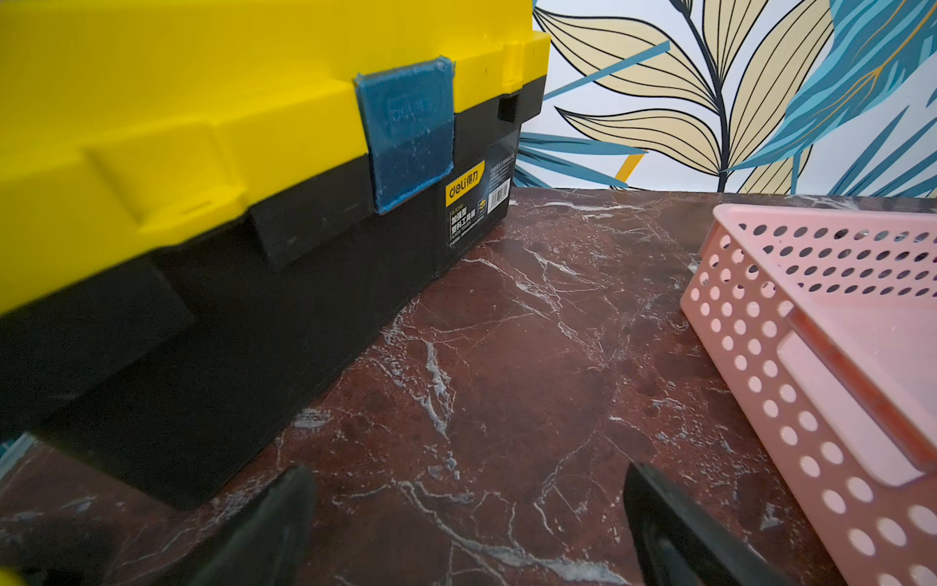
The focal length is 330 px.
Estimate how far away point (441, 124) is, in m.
0.180
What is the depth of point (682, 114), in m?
0.407
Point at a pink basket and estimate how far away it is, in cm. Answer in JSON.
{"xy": [808, 303], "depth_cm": 16.1}
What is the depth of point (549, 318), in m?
0.262
